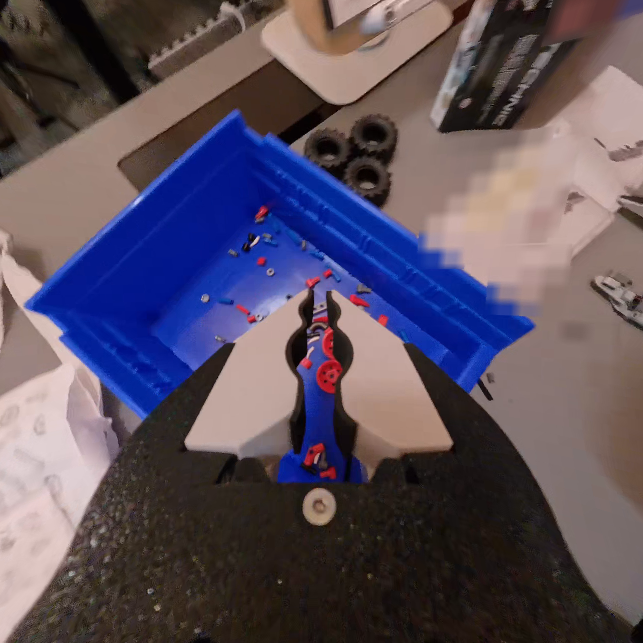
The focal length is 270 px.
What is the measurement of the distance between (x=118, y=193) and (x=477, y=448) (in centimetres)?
40.8

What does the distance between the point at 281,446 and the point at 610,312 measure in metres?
0.40

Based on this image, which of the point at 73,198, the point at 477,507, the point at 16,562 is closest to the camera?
the point at 477,507

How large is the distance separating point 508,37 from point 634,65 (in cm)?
28.2

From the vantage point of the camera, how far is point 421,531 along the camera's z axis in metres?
0.05

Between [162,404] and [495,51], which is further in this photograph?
[495,51]

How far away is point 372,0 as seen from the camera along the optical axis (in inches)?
8.94

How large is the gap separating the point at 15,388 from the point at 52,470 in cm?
11.8

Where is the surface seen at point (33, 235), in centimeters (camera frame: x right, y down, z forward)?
(-31.8, -9.5, 29.8)

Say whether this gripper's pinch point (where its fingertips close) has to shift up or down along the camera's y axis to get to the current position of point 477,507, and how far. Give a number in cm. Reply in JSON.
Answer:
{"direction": "down", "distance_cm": 5.1}

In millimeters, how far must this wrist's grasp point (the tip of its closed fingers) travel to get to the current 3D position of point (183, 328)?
192

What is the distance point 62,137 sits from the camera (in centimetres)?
115.2

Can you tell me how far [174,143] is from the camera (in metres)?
0.33

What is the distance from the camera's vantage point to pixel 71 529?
8.09 inches

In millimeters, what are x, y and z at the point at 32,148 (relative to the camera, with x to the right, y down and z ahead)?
(-1224, -733, 1143)

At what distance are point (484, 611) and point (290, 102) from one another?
1.453ft

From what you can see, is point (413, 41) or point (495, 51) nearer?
point (495, 51)

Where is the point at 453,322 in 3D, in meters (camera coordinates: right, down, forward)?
(0.114, 0.000, 0.233)

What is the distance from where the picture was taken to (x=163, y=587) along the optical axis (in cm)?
4.1

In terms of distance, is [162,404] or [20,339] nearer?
[162,404]

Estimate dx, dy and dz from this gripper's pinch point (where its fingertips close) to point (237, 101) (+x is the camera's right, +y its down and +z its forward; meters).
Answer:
(-0.106, -0.263, 0.187)

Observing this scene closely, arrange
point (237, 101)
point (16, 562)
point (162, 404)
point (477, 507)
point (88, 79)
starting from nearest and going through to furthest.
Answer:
point (477, 507)
point (162, 404)
point (16, 562)
point (237, 101)
point (88, 79)

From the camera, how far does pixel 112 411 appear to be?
0.27m

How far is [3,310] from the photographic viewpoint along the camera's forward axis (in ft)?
0.92

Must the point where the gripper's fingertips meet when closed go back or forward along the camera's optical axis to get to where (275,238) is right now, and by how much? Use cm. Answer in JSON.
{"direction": "forward", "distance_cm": 15.0}

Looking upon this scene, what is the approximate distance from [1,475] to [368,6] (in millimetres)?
486

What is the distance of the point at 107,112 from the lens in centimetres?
117.3
